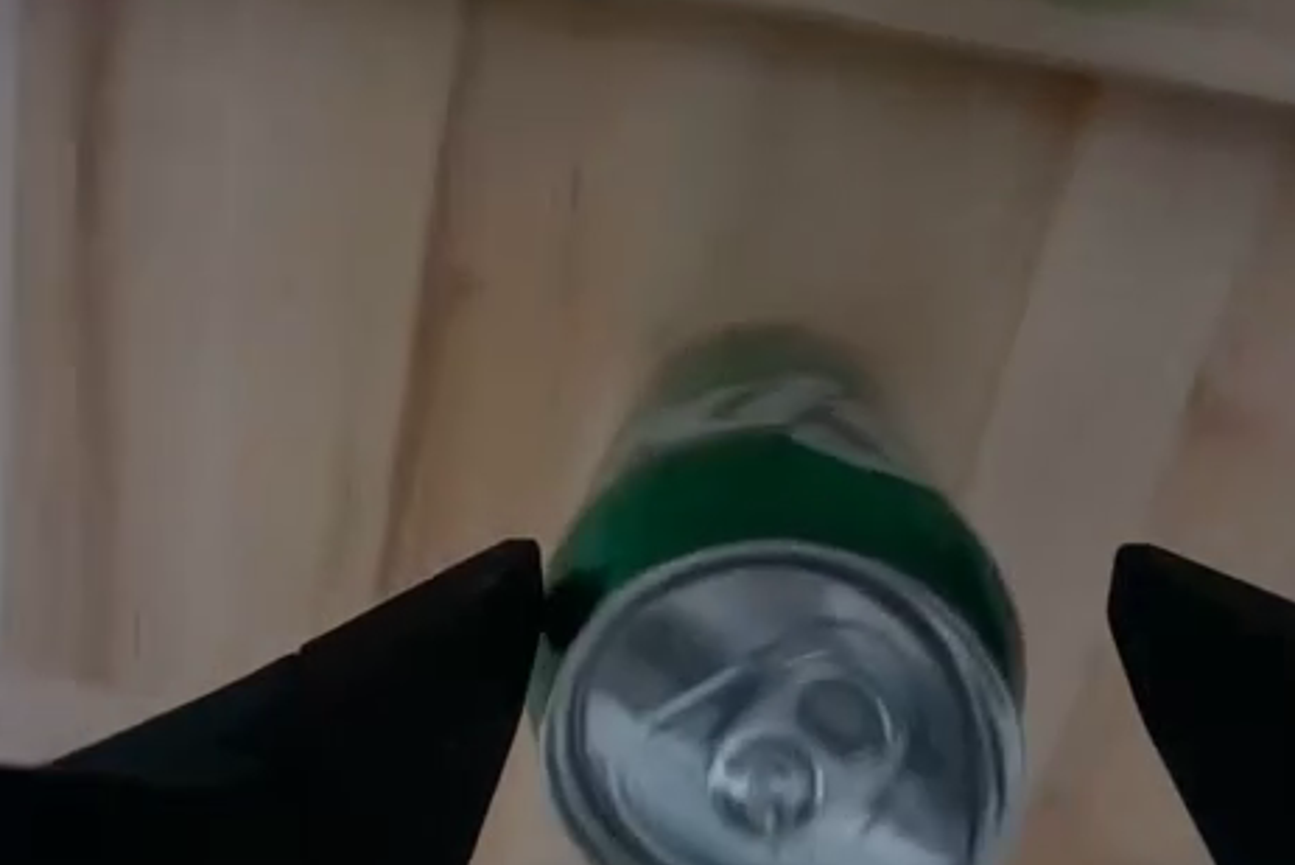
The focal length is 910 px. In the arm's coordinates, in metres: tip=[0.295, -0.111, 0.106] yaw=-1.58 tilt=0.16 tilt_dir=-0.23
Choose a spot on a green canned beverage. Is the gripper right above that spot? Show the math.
Green canned beverage: at (776, 706)
Going straight down, the gripper lands at: (836, 589)
Gap right in the image ≈ -0.007 m
Gap up in the image ≈ -0.010 m
Image right, in the arm's axes = (cos(yaw), sin(yaw)) = (cos(-1.58), sin(-1.58)) = (-0.009, -1.000)
Image up, in the arm's axes = (-sin(yaw), cos(yaw)) = (1.000, -0.009)
Move = gap right * image right + gap up * image up = -0.007 * (-0.009, -1.000) + (-0.010) * (1.000, -0.009) = (-0.010, 0.007) m
Goal = tip + move = (0.295, -0.111) + (-0.010, 0.007) = (0.285, -0.104) m
Distance to move = sqrt((-0.010)^2 + 0.007^2) = 0.012 m
Lined up (within 0.02 m)? 0.012 < 0.02, so yes
